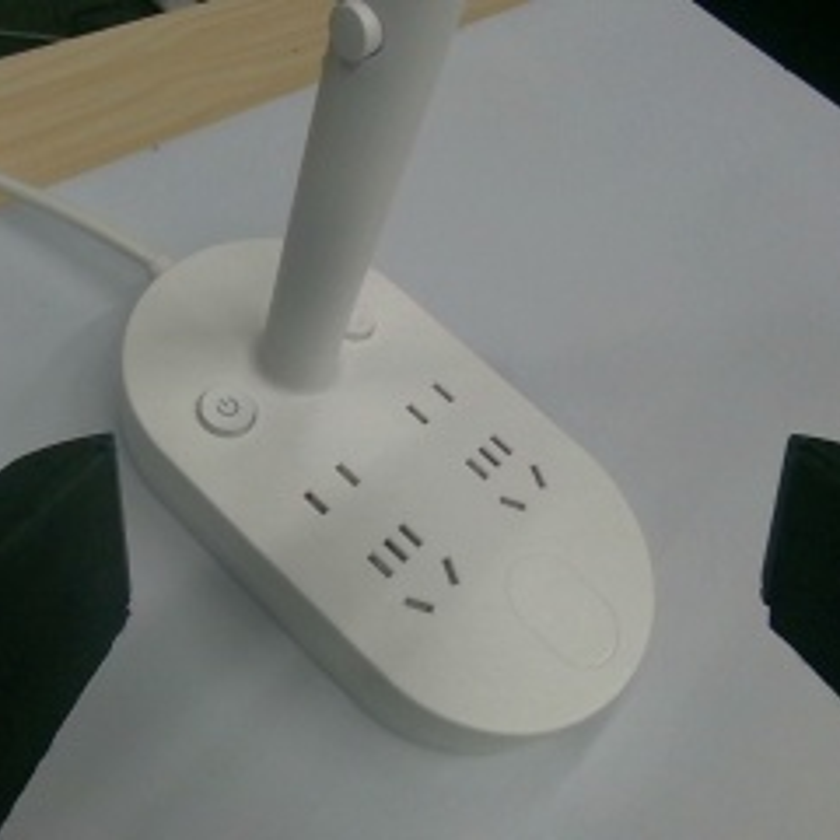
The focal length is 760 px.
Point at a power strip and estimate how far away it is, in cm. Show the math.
Location: (397, 502)
Edges: (167, 273), (600, 706)
Apparent span = √((600 - 167)² + (706 - 273)²) = 612 px
Real span ≈ 17.3 cm
Depth = focal length · real span / apparent span = 760 · 17.3 / 612 = 21.5 cm
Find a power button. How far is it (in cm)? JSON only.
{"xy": [229, 407], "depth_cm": 20.9}
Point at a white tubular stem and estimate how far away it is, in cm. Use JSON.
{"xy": [351, 166], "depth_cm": 15.6}
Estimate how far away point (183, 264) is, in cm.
23.4
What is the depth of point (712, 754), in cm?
23.1
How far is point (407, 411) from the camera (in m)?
0.226
